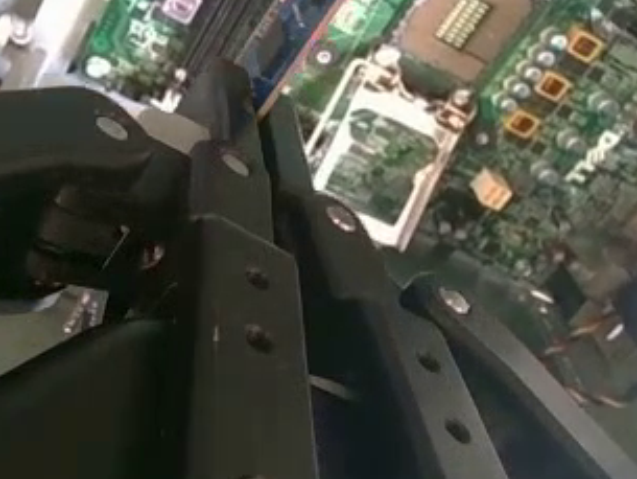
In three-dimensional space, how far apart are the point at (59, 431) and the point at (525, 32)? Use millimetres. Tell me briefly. Approximately 277 mm.
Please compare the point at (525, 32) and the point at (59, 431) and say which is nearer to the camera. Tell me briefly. The nearer one is the point at (59, 431).
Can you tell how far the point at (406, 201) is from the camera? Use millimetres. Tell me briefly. Approximately 334 mm.
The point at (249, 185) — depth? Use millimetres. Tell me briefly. Maybe 118 mm.
